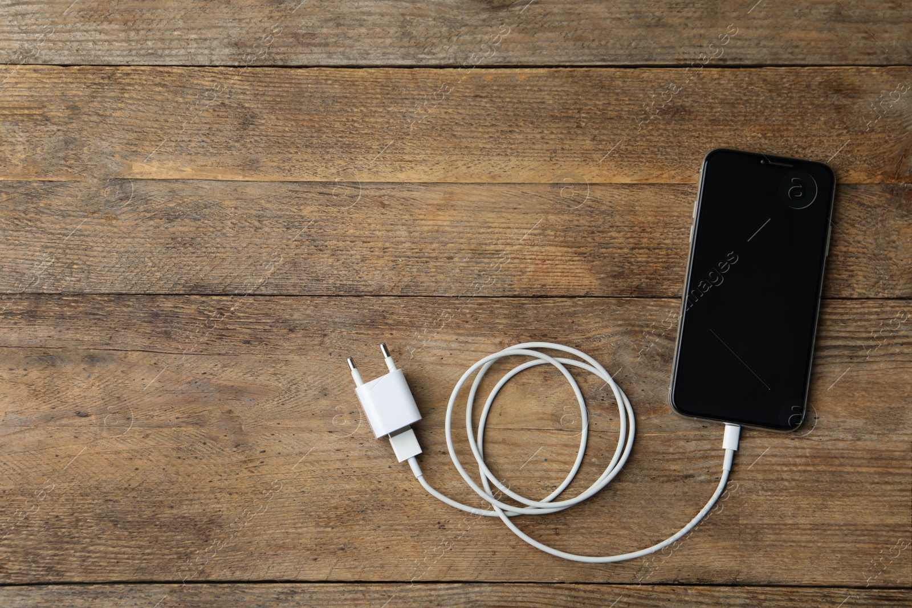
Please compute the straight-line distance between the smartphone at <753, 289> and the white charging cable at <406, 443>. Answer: 0.205 m.
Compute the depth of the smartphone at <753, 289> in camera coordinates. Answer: 0.359 m.
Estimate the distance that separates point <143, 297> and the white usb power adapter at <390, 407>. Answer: 0.151 m.
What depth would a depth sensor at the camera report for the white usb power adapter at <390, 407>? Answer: 0.347 m.
